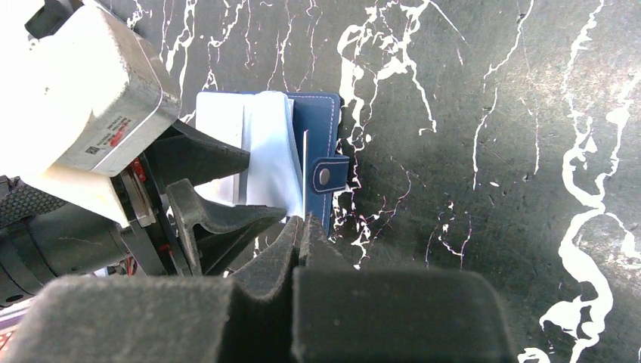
- Can you tell if the spot at <546, 161> is more than 10 in away from the camera? (Y/N)
- N
- distance from the spot at <175, 67> to the spot at <500, 103>? Reply in plain English.
- Around 12 in, point to point.
- How far is the spot at <175, 67> from where the picture was taken? Reply in plain English.
- That's 13 in.
- Given 8 in, is the spot at <51, 92> nearer the camera than that? (Y/N)
- Y
- Guess how far the spot at <383, 113> is from the lens. Reply in plain English.
- Roughly 8 in.
- How much is the distance from the spot at <51, 92> to the spot at <546, 161>? Reply in plain English.
- Straight line: 8 in.
- What is the depth value of the spot at <85, 242>? Reply in plain English.
- I'd estimate 6 in.
- in the picture how much farther away the spot at <301, 70> is than the spot at <500, 103>
Reply in plain English.
- Around 3 in deeper.
